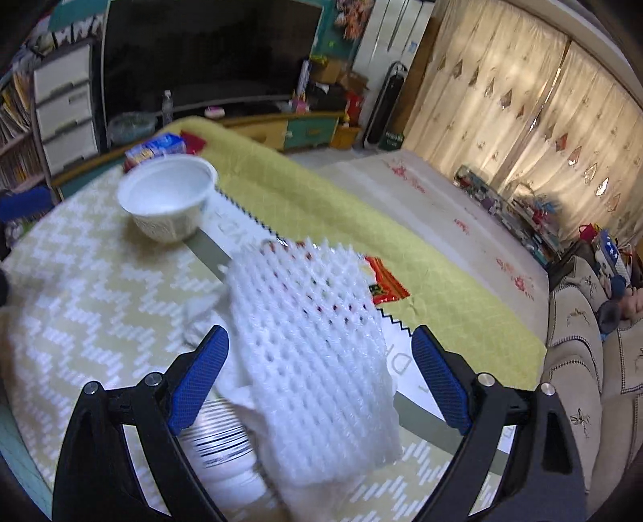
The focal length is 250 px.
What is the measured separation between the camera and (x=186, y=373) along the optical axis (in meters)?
0.070

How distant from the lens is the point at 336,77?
5.026 ft

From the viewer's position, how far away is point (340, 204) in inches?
10.30

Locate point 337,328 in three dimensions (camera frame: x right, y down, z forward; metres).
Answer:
(0.010, 0.036, 0.133)

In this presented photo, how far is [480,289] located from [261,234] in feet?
0.798

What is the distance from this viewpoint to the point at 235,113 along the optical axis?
124.3cm

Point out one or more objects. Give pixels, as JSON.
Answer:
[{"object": "white foam net", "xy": [314, 353]}, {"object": "red wrapper", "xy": [386, 280]}]

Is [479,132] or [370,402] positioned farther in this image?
[479,132]

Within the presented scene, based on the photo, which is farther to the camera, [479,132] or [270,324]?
[479,132]

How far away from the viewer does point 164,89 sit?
3.024 feet

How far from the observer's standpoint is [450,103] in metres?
1.791

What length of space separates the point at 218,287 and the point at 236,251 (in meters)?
0.041

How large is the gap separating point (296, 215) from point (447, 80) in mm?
2558

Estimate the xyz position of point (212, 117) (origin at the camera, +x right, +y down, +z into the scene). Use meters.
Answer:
(-0.606, -0.830, 1.135)

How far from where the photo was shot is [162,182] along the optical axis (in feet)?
0.658

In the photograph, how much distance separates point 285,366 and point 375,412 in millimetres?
52

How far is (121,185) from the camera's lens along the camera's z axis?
0.155m

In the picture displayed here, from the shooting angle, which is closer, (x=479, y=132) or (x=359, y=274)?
(x=359, y=274)
